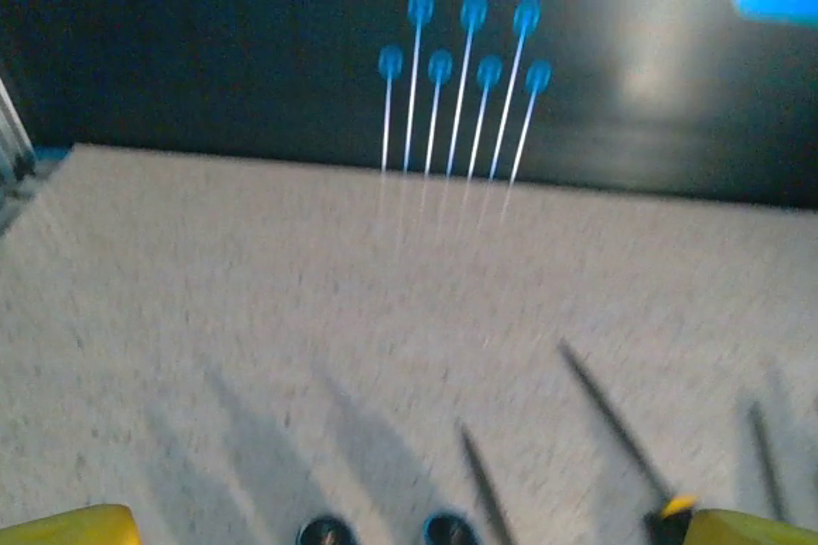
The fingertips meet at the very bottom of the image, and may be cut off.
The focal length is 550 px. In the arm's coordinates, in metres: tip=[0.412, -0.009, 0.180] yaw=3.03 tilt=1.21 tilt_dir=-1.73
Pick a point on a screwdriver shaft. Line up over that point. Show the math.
Screwdriver shaft: at (501, 521)
Where the gripper would land: below the picture
Error right in the picture ≈ 0.062 m
Error up in the picture ≈ 0.076 m
Picture right, in the arm's axes = (cos(yaw), sin(yaw)) = (cos(3.03), sin(3.03)) = (-0.994, 0.111)
Picture up, in the arm's axes = (-sin(yaw), cos(yaw)) = (-0.111, -0.994)
Move = error right · picture right + error up · picture up = 0.062 · (-0.994, 0.111) + 0.076 · (-0.111, -0.994) = (-0.070, -0.069) m
New position = tip + move = (0.412, -0.009) + (-0.070, -0.069) = (0.342, -0.078) m
Distance to move = √((-0.070)² + (-0.069)²) = 0.098 m
Lined up to begin with (within 0.02 m)? 0.098 ≥ 0.02, so no
